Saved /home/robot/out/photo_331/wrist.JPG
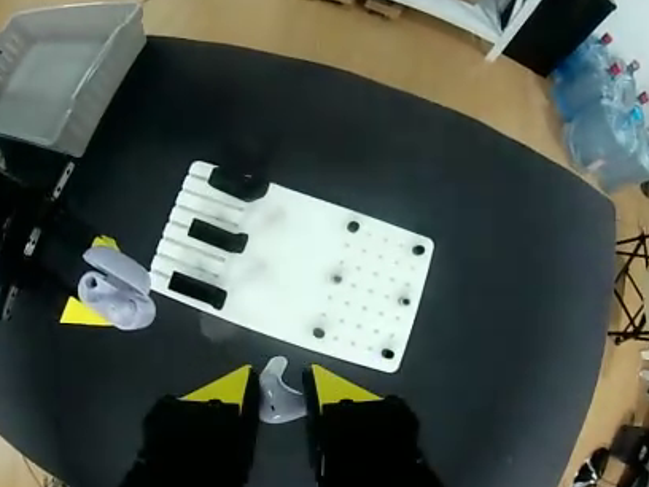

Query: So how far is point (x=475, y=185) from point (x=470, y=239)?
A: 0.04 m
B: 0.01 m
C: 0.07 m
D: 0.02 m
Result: C
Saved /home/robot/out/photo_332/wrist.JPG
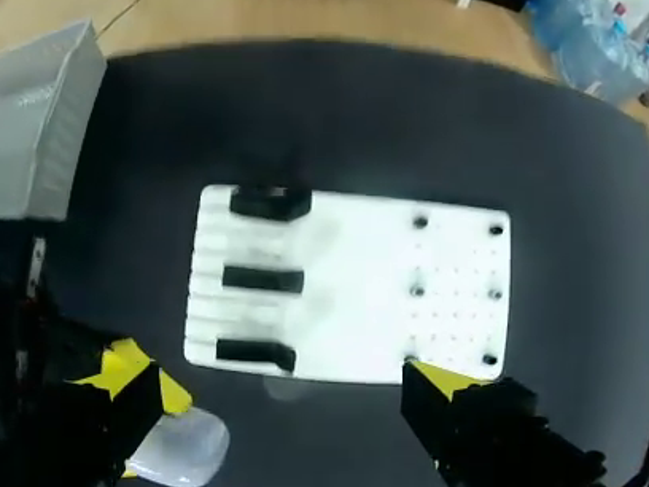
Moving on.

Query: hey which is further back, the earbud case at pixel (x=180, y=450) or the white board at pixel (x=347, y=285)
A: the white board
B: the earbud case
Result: A
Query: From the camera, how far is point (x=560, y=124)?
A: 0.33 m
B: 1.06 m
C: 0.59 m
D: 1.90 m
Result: A
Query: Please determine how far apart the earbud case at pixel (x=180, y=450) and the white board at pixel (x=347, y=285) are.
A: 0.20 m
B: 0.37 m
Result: A
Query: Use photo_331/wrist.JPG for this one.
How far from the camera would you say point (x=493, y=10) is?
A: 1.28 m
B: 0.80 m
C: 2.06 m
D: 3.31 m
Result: A
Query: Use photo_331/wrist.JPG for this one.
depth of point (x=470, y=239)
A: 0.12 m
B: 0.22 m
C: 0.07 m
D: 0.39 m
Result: D
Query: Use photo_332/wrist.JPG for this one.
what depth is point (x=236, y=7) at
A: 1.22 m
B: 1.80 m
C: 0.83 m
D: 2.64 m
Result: A
